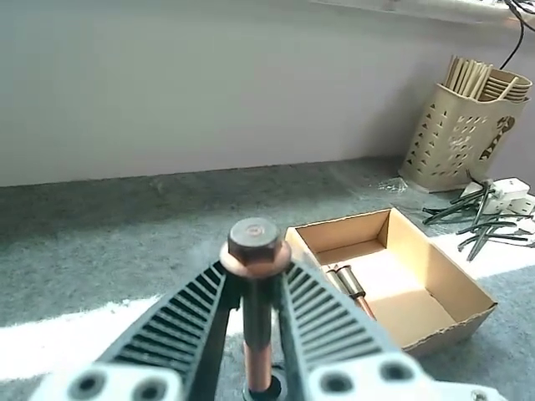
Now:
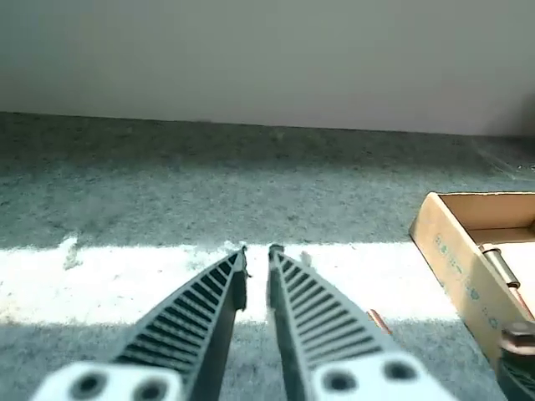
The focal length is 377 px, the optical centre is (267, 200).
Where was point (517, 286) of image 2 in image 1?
[363, 295]
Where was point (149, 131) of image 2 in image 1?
[21, 198]
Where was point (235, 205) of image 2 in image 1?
[118, 263]
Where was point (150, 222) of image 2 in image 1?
[29, 298]
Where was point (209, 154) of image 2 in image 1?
[88, 215]
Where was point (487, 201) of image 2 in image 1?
[336, 226]
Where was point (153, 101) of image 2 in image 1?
[23, 167]
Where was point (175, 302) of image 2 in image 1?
on the gripper
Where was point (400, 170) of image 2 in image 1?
[272, 203]
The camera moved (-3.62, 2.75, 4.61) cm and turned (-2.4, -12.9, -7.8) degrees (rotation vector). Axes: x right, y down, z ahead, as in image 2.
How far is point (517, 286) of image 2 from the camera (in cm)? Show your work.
Match in image 1: (363, 295)
Lens distortion: small
Corrected for the turn = (363, 295) rotated by (2.4, 12.9, 7.8) degrees = (444, 305)
Parallax in x = 444 − 517 = -73 px
Pixels from centre = 444 − 267 = 177 px
Depth = (focal length × move right − pixels from centre × move ahead) / parallax = (377 × (-3.62) − 177 × 4.61) / (-73) = (-1364.74 − 815.97) / (-73) = -2180.71 / (-73) = 29.9 cm
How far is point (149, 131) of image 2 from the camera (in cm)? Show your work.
Match in image 1: (21, 198)
Lens distortion: small
Corrected for the turn = (21, 198) rotated by (2.4, 12.9, 7.8) degrees = (131, 159)
Parallax in y = 159 − 131 = 28 px
Pixels from centre = 159 − 200 = -41 px
Depth = (focal length × move down − pixels from centre × move ahead) / parallax = (377 × 2.75 − (-41) × 4.61) / 28 = (1036.75 − (-189.01)) / 28 = 1225.76 / 28 = 43.8 cm
